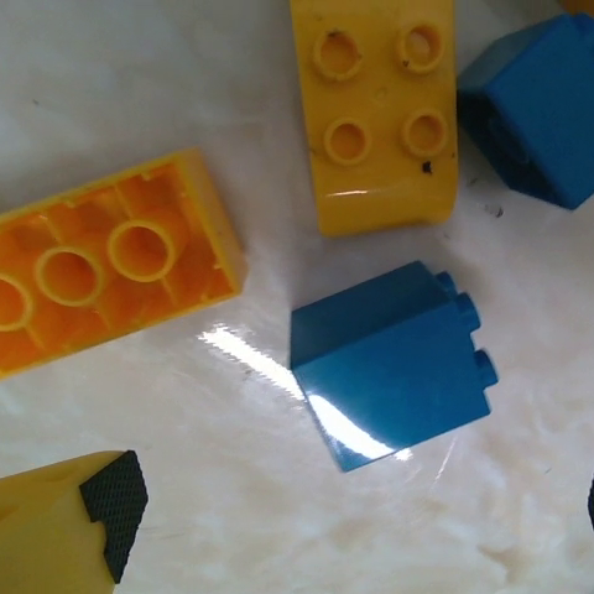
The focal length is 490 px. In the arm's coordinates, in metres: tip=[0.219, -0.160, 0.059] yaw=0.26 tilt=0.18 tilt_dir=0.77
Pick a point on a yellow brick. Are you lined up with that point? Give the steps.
Yellow brick: pixel (371, 116)
Spot straight below the gripper: (354, 425)
Gap right in the image ≈ 0.005 m
Gap up in the image ≈ 0.065 m
Image right, in the arm's axes = (cos(yaw), sin(yaw)) = (cos(0.26), sin(0.26)) = (0.966, 0.257)
Image up, in the arm's axes = (-sin(yaw), cos(yaw)) = (-0.257, 0.966)
Move = gap right * image right + gap up * image up = 0.005 * (0.966, 0.257) + 0.065 * (-0.257, 0.966) = (-0.012, 0.064) m
Goal = tip + move = (0.219, -0.160) + (-0.012, 0.064) = (0.207, -0.096) m
Length of the move = sqrt((-0.012)^2 + 0.064^2) = 0.065 m
Lined up (within 0.02 m)? 0.065 >= 0.02, so no
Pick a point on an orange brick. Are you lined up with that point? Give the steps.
Orange brick: pixel (92, 279)
Spot straight below the gripper: (354, 425)
Gap right in the image ≈ -0.056 m
Gap up in the image ≈ 0.032 m
Image right, in the arm's axes = (cos(yaw), sin(yaw)) = (cos(0.26), sin(0.26)) = (0.966, 0.257)
Image up, in the arm's axes = (-sin(yaw), cos(yaw)) = (-0.257, 0.966)
Move = gap right * image right + gap up * image up = -0.056 * (0.966, 0.257) + 0.032 * (-0.257, 0.966) = (-0.062, 0.017) m
Goal = tip + move = (0.219, -0.160) + (-0.062, 0.017) = (0.157, -0.143) m
Length of the move = sqrt((-0.062)^2 + 0.017^2) = 0.064 m
Lined up (within 0.02 m)? 0.064 >= 0.02, so no
